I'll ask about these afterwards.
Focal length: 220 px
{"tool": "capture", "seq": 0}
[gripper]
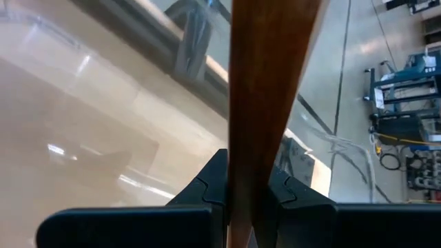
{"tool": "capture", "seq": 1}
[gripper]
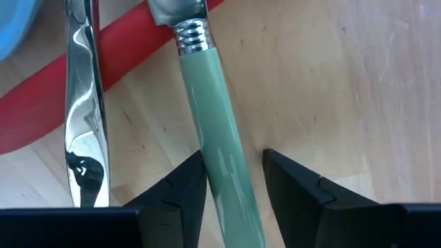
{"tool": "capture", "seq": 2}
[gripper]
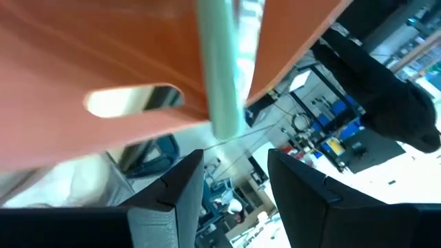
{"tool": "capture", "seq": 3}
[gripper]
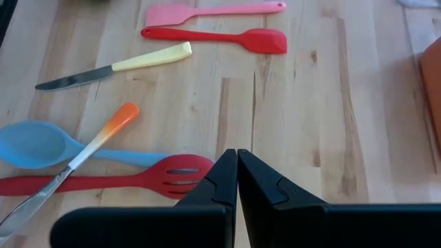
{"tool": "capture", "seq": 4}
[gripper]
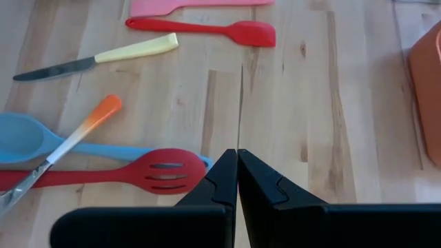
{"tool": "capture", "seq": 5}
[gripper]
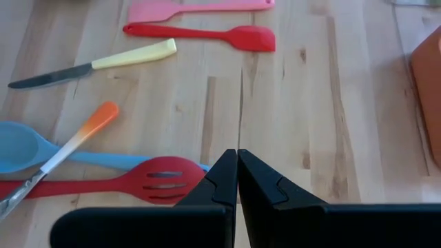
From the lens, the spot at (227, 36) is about 0.31 metres away.
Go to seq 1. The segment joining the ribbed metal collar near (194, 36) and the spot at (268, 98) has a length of 0.04 metres.
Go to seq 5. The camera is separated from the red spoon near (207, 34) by 0.31 metres.
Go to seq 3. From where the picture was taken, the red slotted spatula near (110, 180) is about 0.26 metres away.
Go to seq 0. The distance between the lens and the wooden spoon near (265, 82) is 0.05 metres.
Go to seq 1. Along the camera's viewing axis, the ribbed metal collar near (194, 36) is 0.07 metres out.
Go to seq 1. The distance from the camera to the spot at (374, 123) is 0.09 metres.
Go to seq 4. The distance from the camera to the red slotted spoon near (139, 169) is 0.25 metres.
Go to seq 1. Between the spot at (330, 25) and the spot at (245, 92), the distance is 0.04 metres.
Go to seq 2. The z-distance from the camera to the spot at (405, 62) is 2.53 metres.
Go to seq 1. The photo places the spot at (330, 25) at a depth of 0.08 metres.
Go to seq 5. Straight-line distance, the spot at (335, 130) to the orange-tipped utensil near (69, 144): 0.31 metres.
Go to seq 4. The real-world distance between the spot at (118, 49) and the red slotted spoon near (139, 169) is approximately 0.16 metres.
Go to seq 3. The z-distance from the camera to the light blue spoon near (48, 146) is 0.27 metres.
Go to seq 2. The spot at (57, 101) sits 0.08 metres from the camera.
